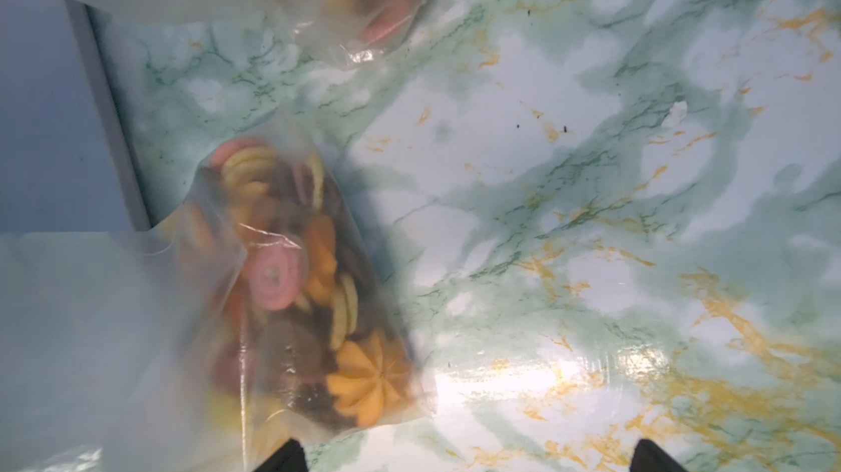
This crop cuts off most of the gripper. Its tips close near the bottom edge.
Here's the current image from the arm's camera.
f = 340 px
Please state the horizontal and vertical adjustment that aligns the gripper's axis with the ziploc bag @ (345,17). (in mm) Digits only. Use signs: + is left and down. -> [+57, -118]
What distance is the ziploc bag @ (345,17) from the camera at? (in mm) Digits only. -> 163
